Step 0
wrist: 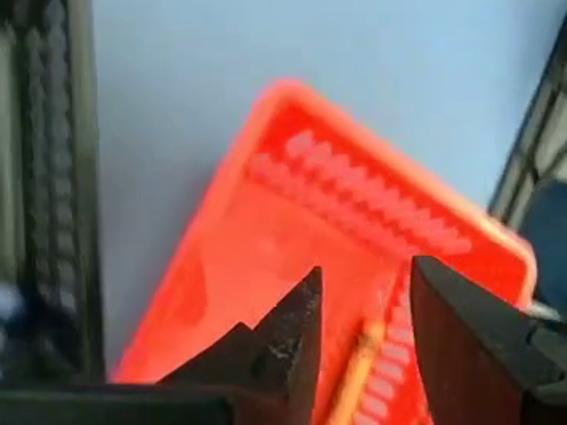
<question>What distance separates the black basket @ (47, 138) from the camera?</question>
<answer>13.4 centimetres.</answer>
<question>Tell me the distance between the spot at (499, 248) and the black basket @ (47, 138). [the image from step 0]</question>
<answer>14.1 centimetres.</answer>
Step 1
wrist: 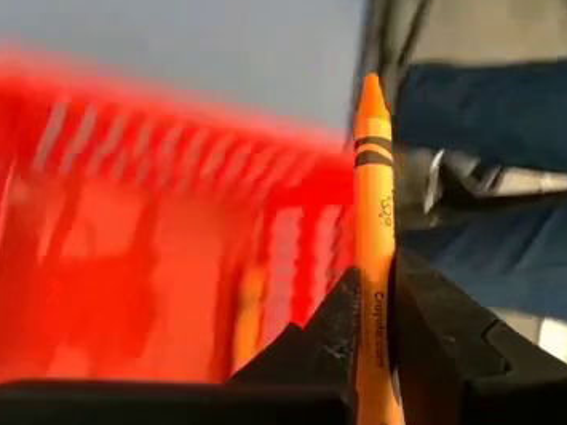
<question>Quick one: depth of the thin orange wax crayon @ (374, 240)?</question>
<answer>10.1 centimetres.</answer>
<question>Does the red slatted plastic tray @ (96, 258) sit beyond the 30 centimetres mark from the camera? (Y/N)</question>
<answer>N.</answer>
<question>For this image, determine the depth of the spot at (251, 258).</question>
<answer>19.3 centimetres.</answer>
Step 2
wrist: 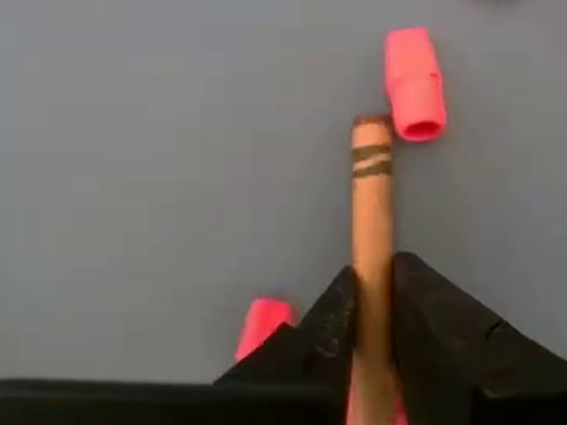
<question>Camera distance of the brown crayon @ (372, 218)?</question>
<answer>10.2 centimetres.</answer>
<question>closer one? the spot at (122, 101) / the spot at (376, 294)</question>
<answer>The spot at (376, 294).</answer>
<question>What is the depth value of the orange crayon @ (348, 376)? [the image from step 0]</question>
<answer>20.4 centimetres.</answer>
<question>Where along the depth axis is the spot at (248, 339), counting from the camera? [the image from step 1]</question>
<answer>18.6 centimetres.</answer>
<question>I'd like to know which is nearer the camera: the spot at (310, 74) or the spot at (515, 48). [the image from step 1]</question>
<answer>The spot at (310, 74).</answer>
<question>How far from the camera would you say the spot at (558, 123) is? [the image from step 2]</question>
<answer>10.5 centimetres.</answer>
